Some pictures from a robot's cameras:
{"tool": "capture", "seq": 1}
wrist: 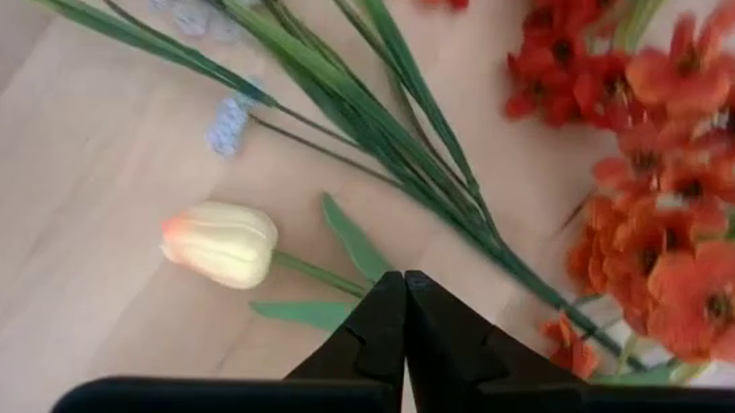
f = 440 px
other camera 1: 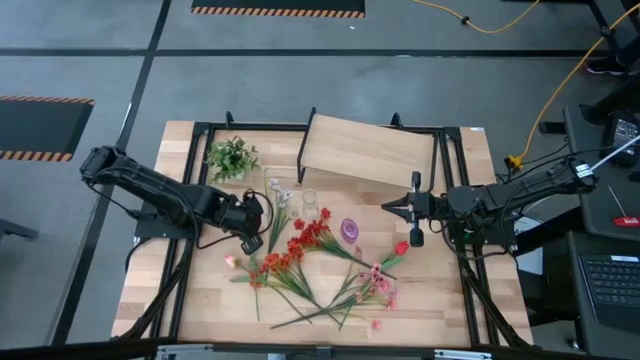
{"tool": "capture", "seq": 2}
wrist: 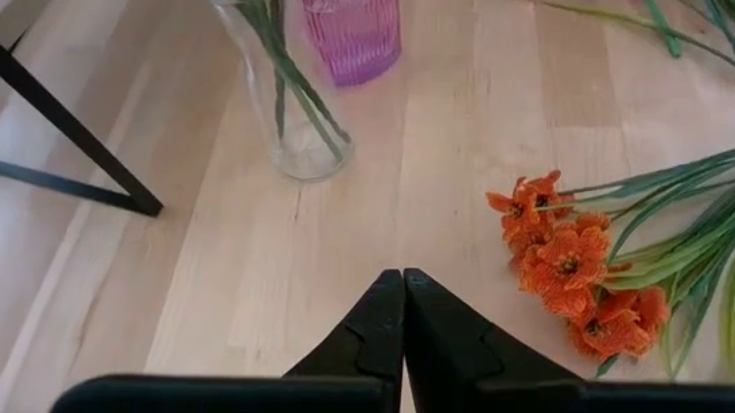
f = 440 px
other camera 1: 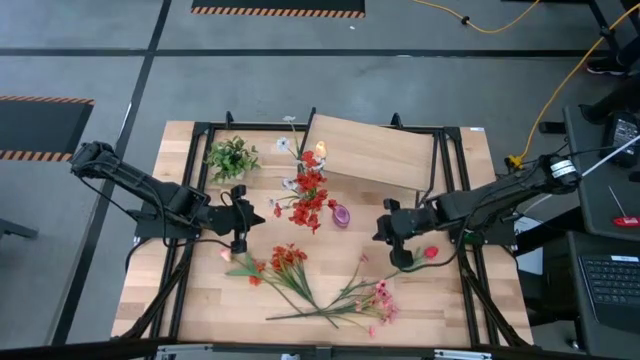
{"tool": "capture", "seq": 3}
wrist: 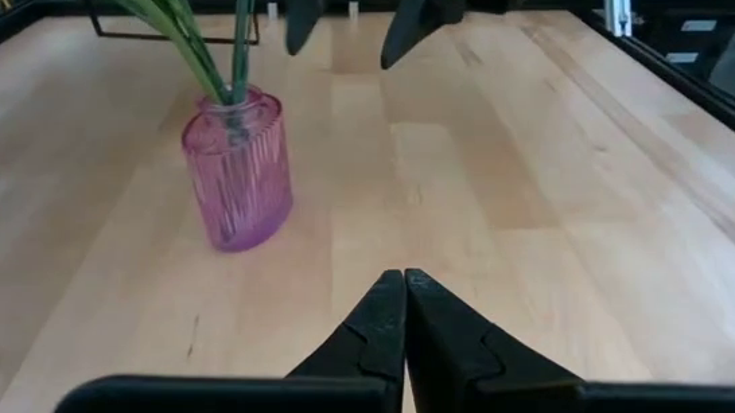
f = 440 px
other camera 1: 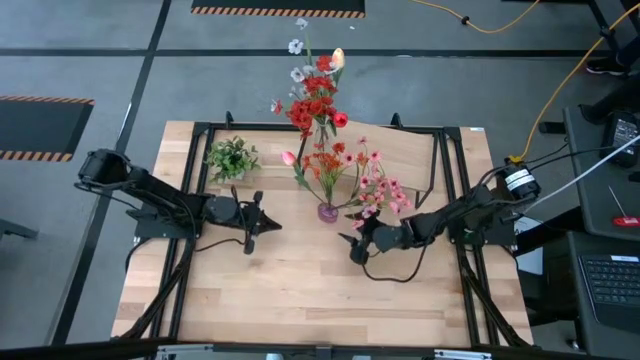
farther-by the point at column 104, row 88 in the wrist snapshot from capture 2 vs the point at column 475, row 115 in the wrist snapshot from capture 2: 6cm
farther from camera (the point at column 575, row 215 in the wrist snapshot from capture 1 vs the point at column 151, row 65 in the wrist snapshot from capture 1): the point at column 575, row 215 in the wrist snapshot from capture 1
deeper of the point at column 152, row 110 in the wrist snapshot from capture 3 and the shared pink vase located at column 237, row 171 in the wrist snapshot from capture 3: the point at column 152, row 110 in the wrist snapshot from capture 3
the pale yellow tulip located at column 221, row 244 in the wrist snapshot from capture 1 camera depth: 16cm
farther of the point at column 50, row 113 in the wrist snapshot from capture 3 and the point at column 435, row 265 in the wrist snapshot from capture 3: the point at column 50, row 113 in the wrist snapshot from capture 3
